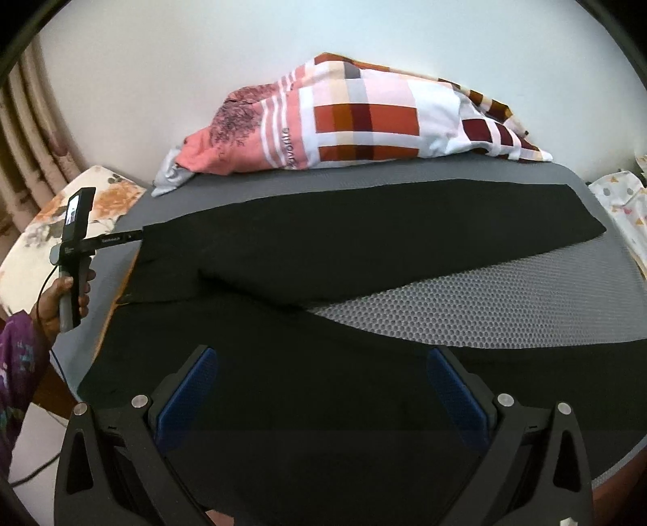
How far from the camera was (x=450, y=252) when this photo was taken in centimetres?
24.4

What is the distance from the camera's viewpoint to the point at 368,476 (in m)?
0.13

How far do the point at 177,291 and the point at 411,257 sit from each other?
0.27 meters

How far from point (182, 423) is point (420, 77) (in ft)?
1.97

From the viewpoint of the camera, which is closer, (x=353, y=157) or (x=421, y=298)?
(x=421, y=298)

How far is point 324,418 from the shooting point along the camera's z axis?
0.17 metres

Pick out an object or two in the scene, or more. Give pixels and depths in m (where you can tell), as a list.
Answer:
- grey honeycomb mat (485,299): 0.209 m
- white patterned cloth (622,210)
- curtain (24,141)

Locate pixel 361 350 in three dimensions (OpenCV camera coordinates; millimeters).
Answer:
(33, 62, 198)

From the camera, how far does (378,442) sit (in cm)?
14.7

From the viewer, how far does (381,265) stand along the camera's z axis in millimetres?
247

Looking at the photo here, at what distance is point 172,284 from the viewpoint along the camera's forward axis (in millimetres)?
281

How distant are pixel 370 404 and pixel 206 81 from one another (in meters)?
0.69

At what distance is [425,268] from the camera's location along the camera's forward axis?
0.24 metres

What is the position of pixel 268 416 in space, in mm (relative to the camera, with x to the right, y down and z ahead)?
(-42, 112, 172)

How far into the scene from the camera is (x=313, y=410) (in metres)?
0.17

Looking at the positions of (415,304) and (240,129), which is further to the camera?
(240,129)

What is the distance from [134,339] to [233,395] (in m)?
0.16

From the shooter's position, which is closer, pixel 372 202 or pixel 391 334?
pixel 391 334
